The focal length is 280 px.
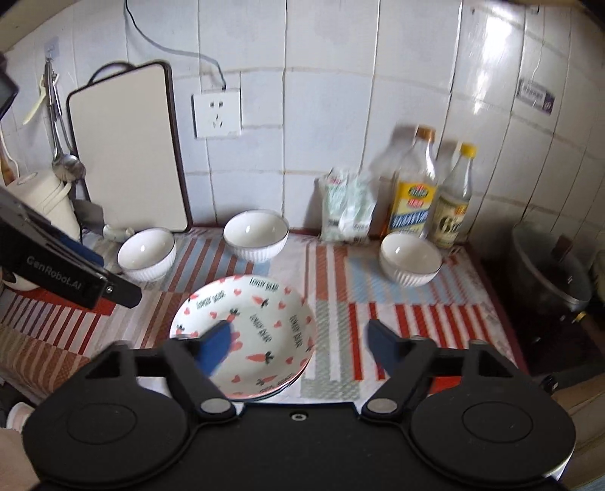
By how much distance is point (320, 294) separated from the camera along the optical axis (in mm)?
470

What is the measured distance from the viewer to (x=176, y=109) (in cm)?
43.1

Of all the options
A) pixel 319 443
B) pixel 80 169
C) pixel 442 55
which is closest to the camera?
pixel 319 443

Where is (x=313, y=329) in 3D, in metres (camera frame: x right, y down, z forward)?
(0.019, 0.086, 0.360)

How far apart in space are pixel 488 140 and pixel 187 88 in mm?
590

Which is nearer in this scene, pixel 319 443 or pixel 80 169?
pixel 319 443

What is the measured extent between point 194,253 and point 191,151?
20.5 cm

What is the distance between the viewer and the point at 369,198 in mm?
528

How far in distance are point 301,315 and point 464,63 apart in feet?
1.715

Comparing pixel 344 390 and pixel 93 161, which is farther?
pixel 93 161

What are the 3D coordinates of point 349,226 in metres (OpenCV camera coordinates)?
(0.098, -0.074, 0.536)

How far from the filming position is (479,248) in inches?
24.27

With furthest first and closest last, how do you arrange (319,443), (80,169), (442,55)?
(80,169) → (442,55) → (319,443)

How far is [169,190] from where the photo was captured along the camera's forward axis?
50.6 cm

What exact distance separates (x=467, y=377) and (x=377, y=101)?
48.3 centimetres

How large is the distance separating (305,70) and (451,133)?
29.5 cm

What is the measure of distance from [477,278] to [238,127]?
56.6cm

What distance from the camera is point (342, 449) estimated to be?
0.149 feet

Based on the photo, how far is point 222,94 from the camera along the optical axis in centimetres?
41.3

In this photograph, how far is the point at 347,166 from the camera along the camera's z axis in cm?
51.0

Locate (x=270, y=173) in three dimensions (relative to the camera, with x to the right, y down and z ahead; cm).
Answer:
(-5.6, -17.6, 52.8)

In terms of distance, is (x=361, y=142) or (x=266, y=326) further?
(x=361, y=142)

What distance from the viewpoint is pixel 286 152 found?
49.7 cm
